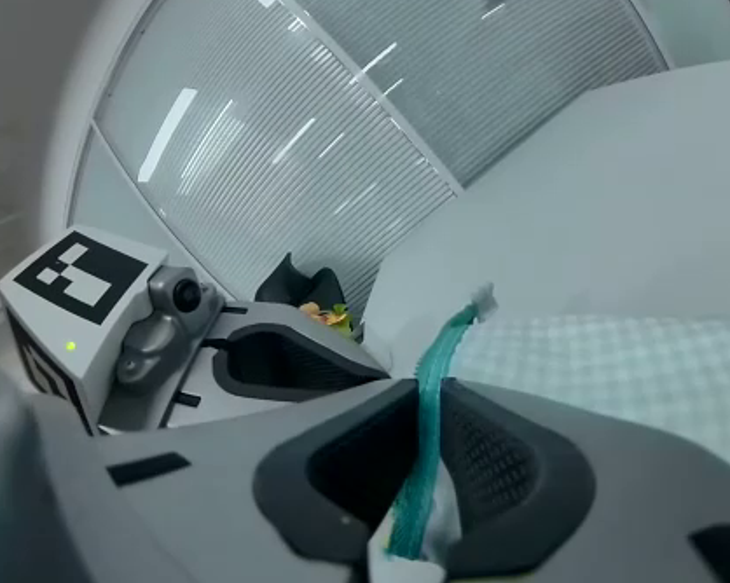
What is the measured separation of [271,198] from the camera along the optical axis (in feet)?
3.226

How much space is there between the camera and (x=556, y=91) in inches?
23.09

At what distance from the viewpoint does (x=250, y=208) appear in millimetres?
1022

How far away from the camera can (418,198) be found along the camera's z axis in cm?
87.0

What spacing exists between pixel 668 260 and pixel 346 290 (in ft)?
3.353

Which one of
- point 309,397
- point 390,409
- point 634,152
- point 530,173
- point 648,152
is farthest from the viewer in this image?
point 530,173

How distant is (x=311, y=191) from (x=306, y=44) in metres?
0.532

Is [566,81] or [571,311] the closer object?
[571,311]

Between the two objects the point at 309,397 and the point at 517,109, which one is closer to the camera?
the point at 309,397

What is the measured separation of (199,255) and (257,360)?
50.03 inches

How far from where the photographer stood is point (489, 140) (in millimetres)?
732

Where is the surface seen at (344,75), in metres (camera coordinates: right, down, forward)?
(-0.105, -0.714, 0.725)

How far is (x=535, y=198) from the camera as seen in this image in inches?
15.40

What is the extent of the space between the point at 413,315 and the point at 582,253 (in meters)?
0.303

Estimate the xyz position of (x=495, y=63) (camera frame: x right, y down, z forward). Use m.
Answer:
(0.398, -0.756, 0.600)

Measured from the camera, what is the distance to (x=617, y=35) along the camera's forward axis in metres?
0.393

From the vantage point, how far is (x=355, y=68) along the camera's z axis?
2.294ft
